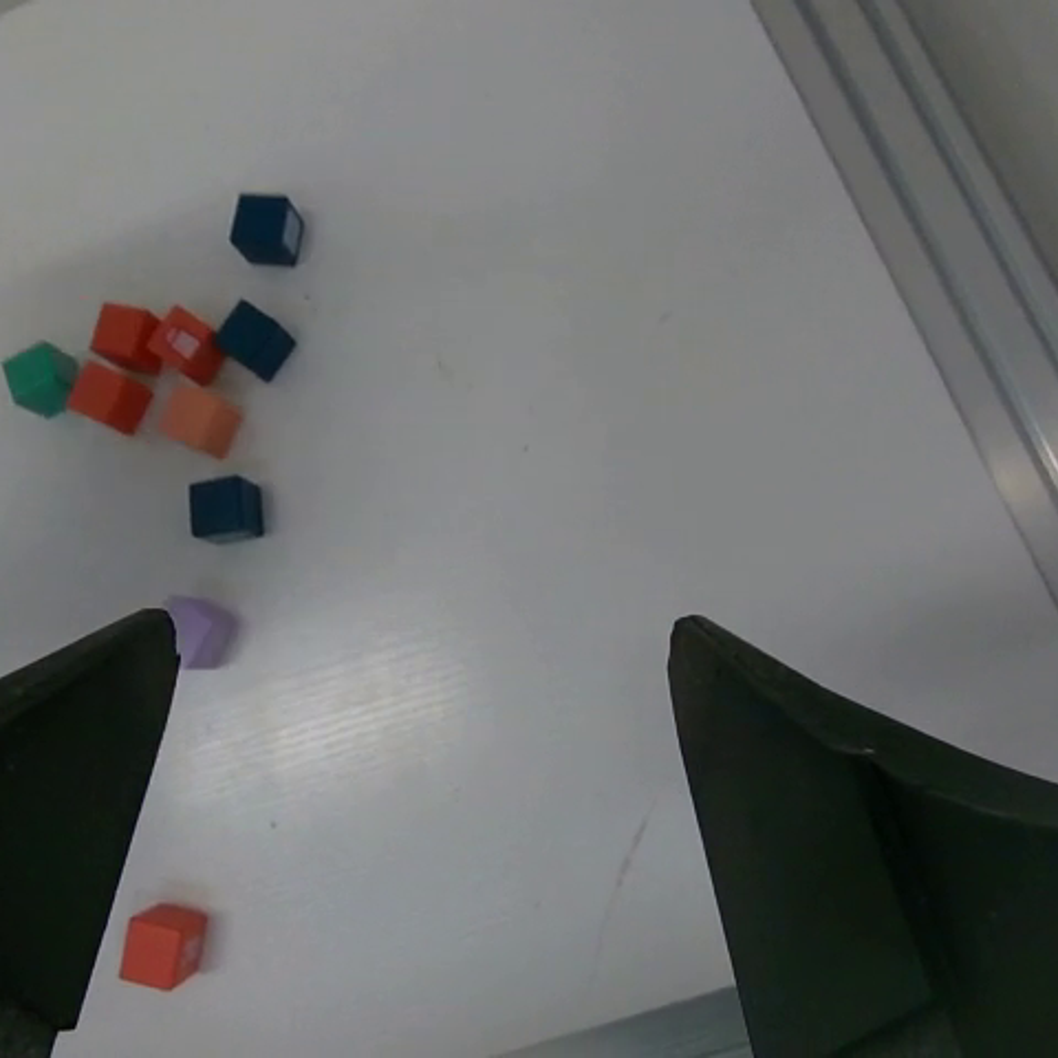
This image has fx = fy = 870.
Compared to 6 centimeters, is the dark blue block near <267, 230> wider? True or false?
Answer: false
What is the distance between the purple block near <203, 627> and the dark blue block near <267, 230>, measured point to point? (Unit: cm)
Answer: around 22.2 centimeters
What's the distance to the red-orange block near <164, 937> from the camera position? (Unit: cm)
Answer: around 42.4 centimeters
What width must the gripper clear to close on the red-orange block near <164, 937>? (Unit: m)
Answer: around 0.038 meters
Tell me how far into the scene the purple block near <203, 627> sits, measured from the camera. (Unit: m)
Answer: around 0.449 meters
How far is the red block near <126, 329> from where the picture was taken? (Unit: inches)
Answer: around 19.1 inches
